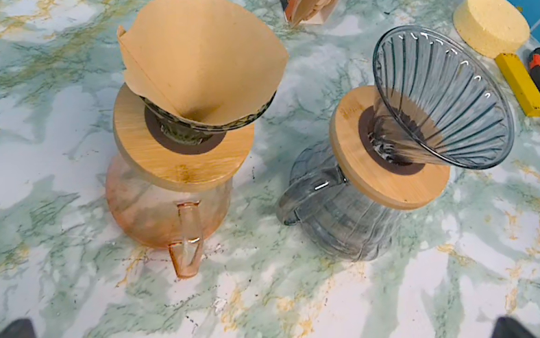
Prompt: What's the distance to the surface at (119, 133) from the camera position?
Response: 0.304m

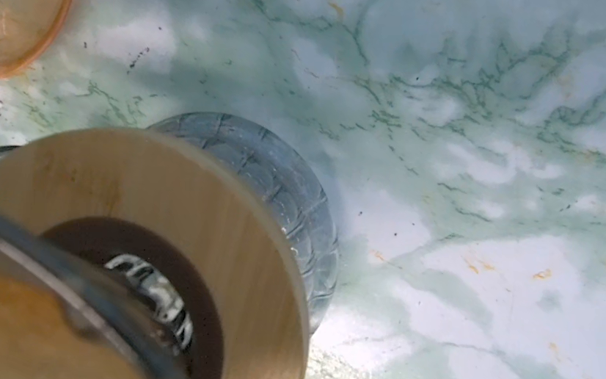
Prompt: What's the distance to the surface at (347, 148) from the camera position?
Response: 0.217m

